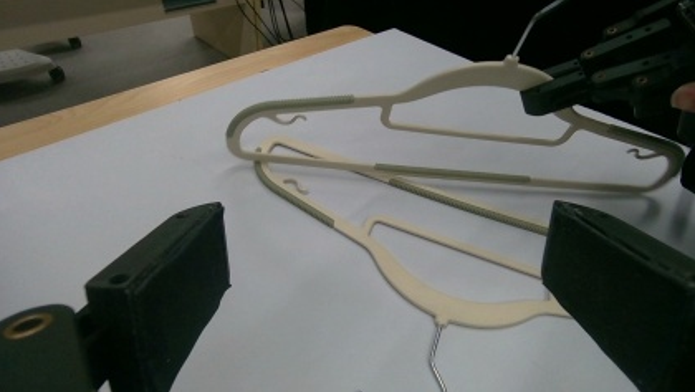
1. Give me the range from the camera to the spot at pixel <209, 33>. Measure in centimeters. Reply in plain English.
About 183.4 cm from the camera.
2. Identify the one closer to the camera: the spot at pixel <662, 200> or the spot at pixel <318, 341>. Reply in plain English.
The spot at pixel <318, 341>, I think.
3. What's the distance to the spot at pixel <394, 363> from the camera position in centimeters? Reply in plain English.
Close to 22.2 cm.
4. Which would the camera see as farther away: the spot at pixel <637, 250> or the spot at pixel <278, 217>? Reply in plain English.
My answer is the spot at pixel <278, 217>.
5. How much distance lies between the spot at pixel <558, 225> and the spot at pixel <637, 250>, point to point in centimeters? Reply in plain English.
2.0 cm or so.
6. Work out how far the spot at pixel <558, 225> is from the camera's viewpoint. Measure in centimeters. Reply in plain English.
Somewhere near 8.7 cm.
